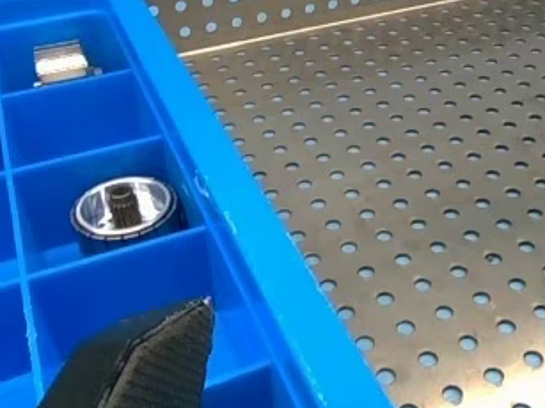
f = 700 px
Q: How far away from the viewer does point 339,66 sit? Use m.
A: 0.384 metres
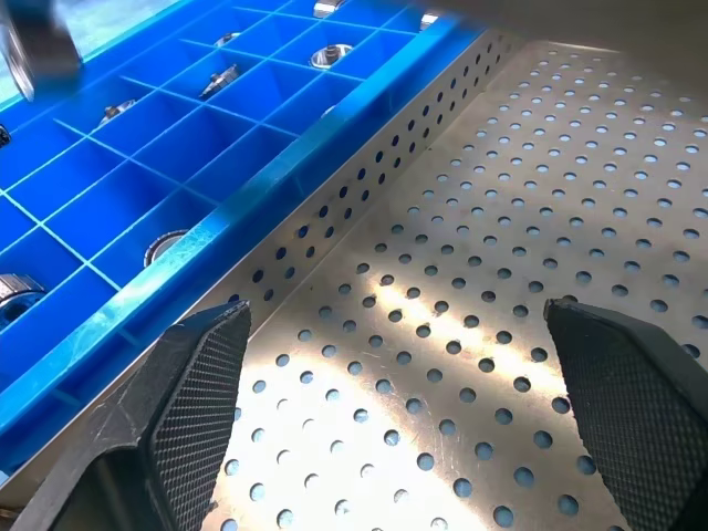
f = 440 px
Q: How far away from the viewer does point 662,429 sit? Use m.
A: 0.064 metres
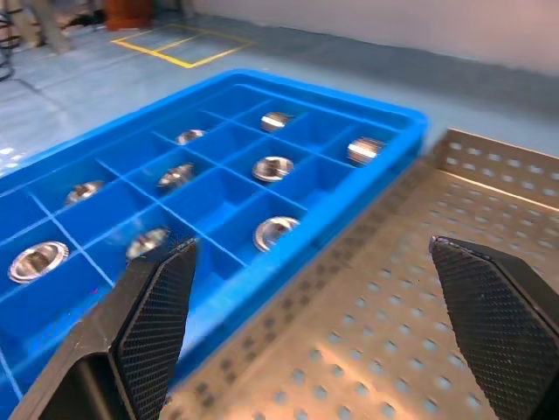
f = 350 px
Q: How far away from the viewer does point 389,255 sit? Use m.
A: 0.237 metres
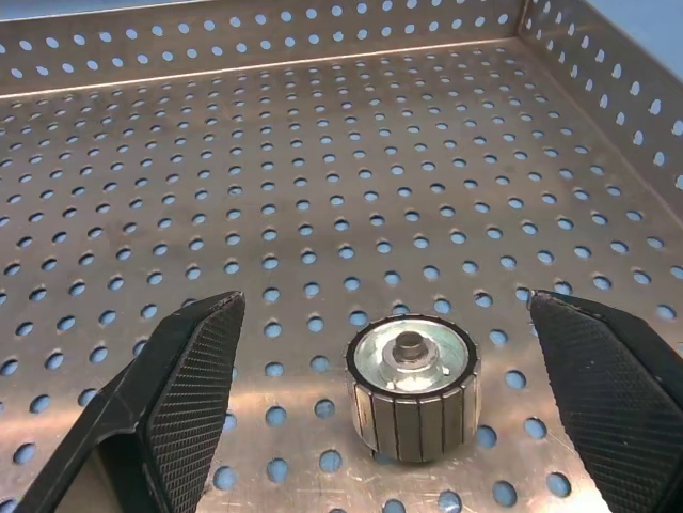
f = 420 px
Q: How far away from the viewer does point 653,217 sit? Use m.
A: 0.198 metres
